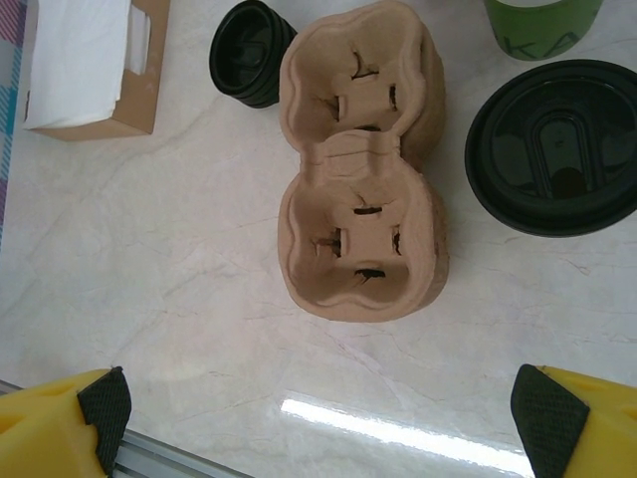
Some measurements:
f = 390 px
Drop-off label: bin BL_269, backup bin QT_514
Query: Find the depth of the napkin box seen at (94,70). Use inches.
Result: 18.9 in
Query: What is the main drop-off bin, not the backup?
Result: The main drop-off bin is BL_269.
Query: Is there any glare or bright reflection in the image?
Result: Yes, a bright white streak of reflected light shows near the bottom middle.
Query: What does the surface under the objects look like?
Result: It is a pale, shiny surface with faint marble-like veins.
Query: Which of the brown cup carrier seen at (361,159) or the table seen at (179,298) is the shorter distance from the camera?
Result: The brown cup carrier
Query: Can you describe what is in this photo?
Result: A brown molded cup carrier with two compartments sits near the top middle, with a small stack of black lids to its left and a larger black lid to its right. Part of a green cup shows at the top right, and a brown box holding something white and papery is at the top left. Two yellow gripper fingers with dark tips reach in from the bottom corners.
